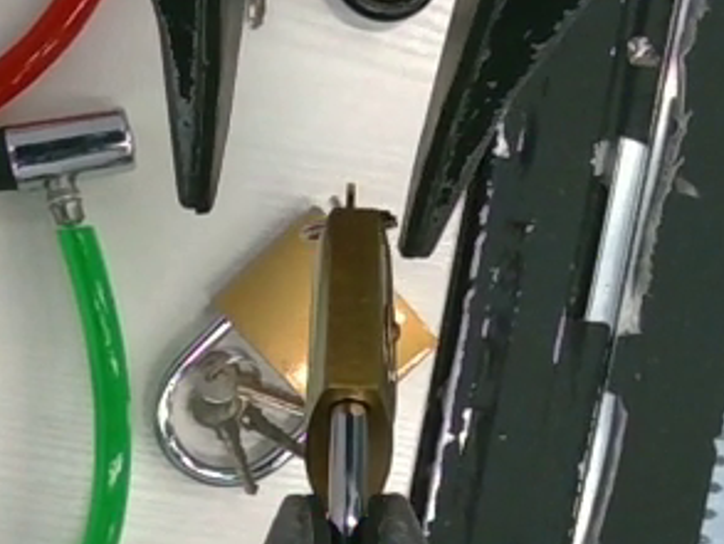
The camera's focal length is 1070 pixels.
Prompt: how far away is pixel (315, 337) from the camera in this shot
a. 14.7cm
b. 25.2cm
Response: a

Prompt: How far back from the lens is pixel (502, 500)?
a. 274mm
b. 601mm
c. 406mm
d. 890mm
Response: c

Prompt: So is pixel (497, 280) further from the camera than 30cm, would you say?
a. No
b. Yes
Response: b

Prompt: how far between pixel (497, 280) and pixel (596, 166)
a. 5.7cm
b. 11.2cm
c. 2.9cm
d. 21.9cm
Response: a

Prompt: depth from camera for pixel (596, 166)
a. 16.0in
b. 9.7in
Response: a

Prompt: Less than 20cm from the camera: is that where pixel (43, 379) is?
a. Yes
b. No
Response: b

